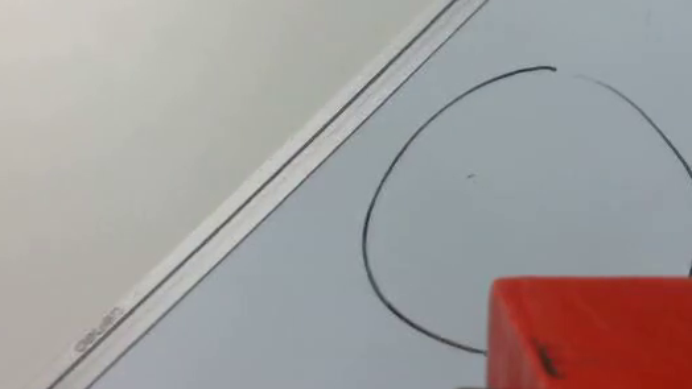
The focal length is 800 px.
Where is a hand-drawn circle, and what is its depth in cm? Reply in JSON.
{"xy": [542, 174], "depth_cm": 33.9}
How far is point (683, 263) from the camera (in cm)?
32.9
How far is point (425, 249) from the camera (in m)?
0.331
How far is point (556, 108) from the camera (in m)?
0.347
